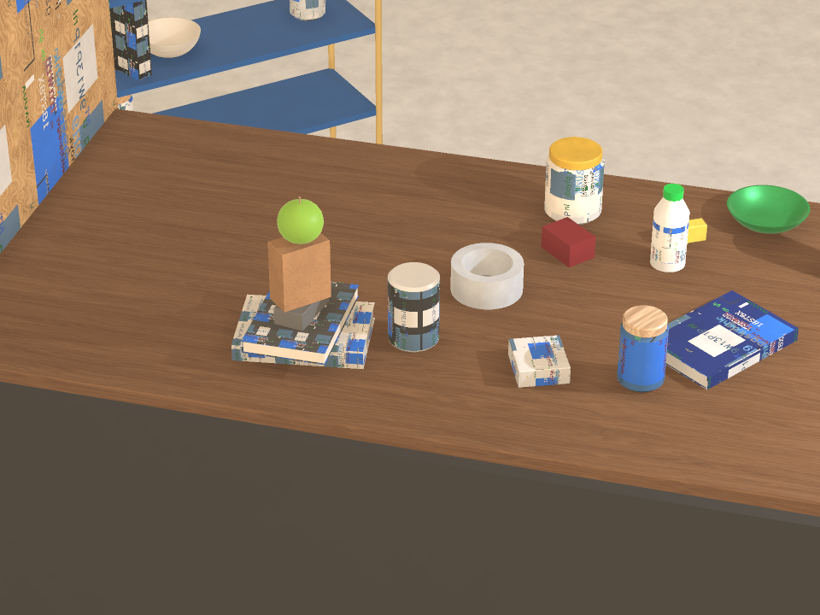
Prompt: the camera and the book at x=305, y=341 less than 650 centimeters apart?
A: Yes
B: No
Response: A

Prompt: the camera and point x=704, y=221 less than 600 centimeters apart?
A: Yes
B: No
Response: A

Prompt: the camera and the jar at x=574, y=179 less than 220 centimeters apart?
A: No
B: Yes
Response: A

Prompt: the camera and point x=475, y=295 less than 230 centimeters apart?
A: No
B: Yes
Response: A

